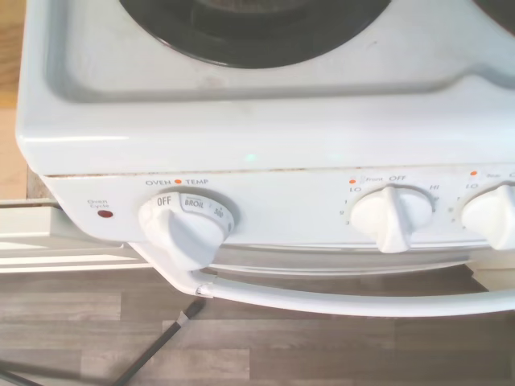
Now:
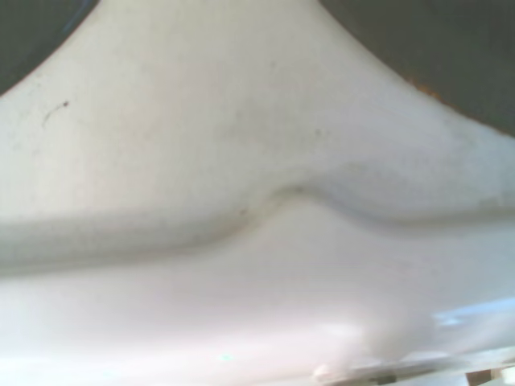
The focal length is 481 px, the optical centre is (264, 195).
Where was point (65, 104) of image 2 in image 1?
[375, 42]
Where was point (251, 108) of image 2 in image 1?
[447, 45]
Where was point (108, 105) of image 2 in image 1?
[390, 43]
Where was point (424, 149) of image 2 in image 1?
out of view
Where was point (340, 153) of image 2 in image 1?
[485, 64]
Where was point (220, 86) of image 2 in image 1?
[435, 36]
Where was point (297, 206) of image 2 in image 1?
[469, 77]
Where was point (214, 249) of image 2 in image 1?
[435, 92]
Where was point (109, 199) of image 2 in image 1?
[390, 78]
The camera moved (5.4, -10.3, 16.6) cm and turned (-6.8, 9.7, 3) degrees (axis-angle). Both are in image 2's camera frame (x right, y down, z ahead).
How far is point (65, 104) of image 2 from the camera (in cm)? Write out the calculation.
In image 1: (375, 42)
Lens distortion: small
Without the rotation = (375, 42) rotated by (6.8, -9.7, -3) degrees = (285, -23)
Disparity in x = 285 - 65 = 220 px
Pixels from centre = 285 - 264 = 21 px
Depth = (focal length * move right - pixels from centre * move ahead) / disparity = (481 * 5.4 - 21 * 16.6) / 220 = (2597.4 - 348.6) / 220 = 2248.8 / 220 = 10.2 cm
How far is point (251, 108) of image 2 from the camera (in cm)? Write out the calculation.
In image 1: (447, 45)
Lens distortion: small
Without the rotation = (447, 45) rotated by (6.8, -9.7, -3) degrees = (355, -19)
Disparity in y = -19 - 108 = -127 px
Pixels from centre = -19 - 195 = -214 px
Depth = (focal length * move down - pixels from centre * move ahead) / disparity = (481 * (-10.3) - (-214) * 16.6) / (-127) = (-4954.3 - (-3552.4)) / (-127) = -1401.9 / (-127) = 11.0 cm
